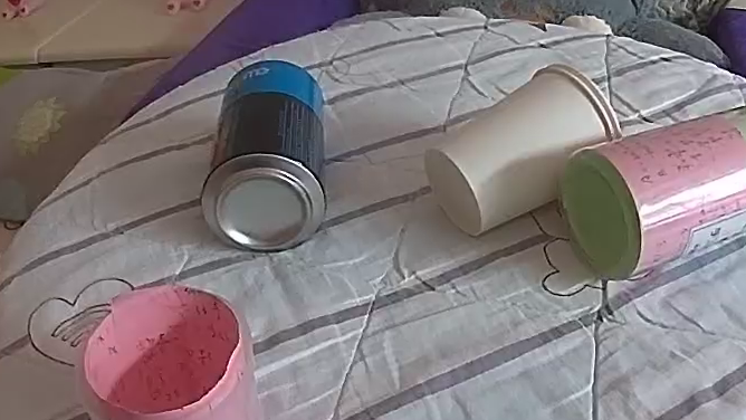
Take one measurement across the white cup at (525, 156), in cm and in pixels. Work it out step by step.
Physical size: about 6.1 cm
Opposite edges: (492, 105), (554, 200)
Apparent size = sqrt((554 - 492)^2 + (200 - 105)^2) = 113 px
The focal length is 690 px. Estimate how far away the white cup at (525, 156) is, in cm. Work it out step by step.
Distance = focal length * physical size / apparent size = 690 * 6.1 / 113 = 37.2 cm
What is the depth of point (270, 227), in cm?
35.8
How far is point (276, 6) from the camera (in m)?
0.998
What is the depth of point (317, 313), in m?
0.334
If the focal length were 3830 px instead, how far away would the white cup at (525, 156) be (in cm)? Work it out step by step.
Distance = focal length * physical size / apparent size = 3830 * 6.1 / 113 = 206.8 cm
